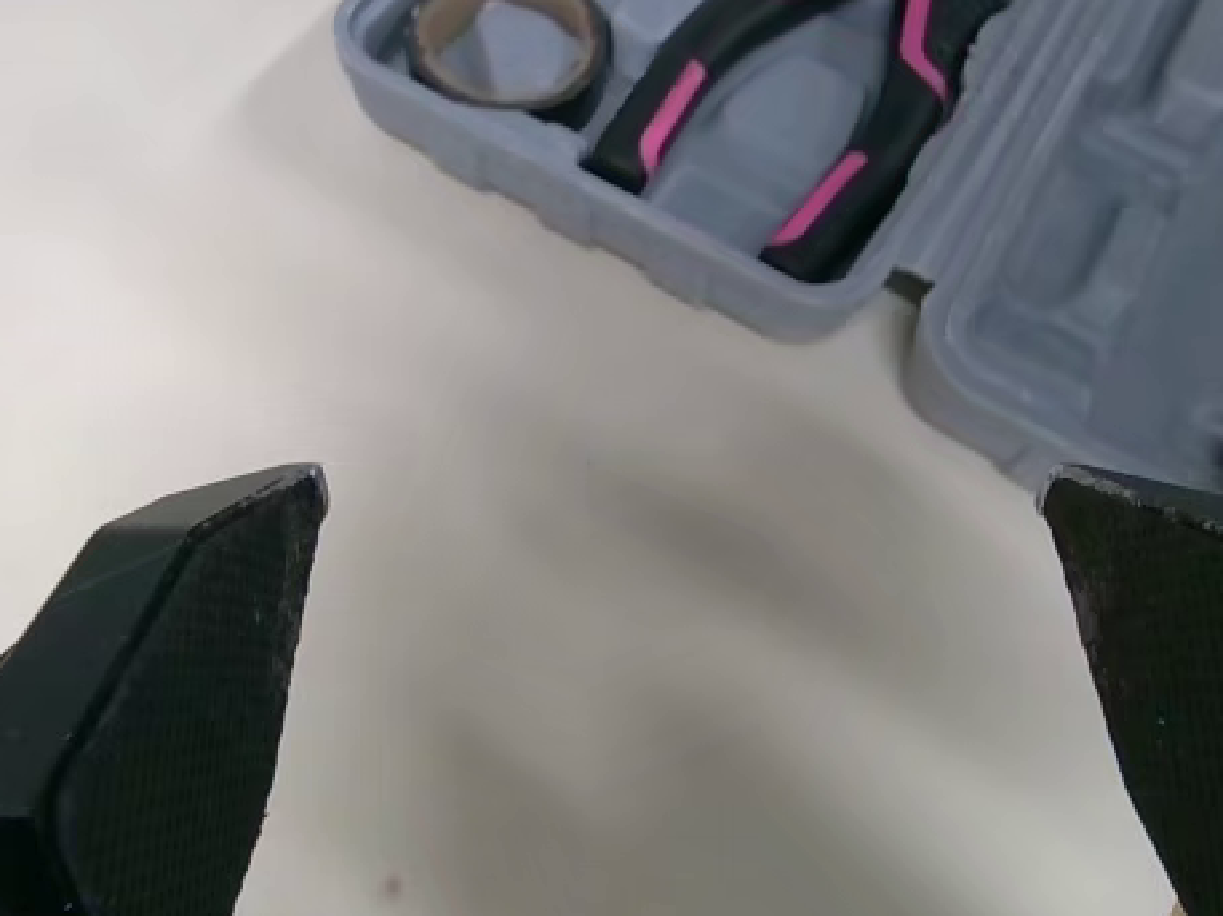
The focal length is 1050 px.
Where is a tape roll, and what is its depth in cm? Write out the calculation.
Location: (444, 14)
Edge pixels: (412, 16), (610, 60)
Size in pixels = sqrt((610 - 412)^2 + (60 - 16)^2) = 203 px
Actual size ≈ 4.3 cm
Distance = focal length * actual size / size in pixels = 1050 * 4.3 / 203 = 22.2 cm
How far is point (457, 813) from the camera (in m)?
0.161
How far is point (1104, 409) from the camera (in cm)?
19.4
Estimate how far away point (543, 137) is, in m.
0.206
